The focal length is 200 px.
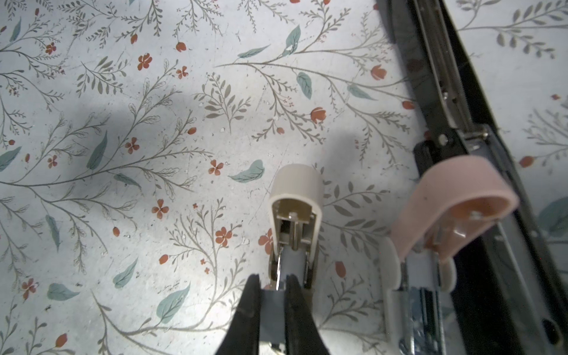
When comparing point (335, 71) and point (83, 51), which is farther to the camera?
point (83, 51)

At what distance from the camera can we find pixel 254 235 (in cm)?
14.3

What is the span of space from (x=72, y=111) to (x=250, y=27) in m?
0.192

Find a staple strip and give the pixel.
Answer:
(288, 264)

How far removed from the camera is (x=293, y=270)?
0.114 meters

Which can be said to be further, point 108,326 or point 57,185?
point 57,185

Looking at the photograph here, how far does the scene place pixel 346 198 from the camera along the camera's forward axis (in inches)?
5.37

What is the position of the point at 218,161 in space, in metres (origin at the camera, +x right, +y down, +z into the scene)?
(-0.044, -0.009, 0.159)

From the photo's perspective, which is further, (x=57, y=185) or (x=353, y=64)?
(x=57, y=185)

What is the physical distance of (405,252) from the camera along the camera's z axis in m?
0.096

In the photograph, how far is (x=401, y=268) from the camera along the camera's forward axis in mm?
103

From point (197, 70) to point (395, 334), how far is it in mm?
229

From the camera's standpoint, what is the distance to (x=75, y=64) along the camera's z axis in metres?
0.210

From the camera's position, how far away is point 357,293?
12.5cm

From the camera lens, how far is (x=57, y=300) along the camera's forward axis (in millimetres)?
161

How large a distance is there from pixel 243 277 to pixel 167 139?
0.404 feet

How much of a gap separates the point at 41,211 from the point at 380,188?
0.948ft

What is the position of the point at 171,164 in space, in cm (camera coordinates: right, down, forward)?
(-8.5, -0.6, 16.6)
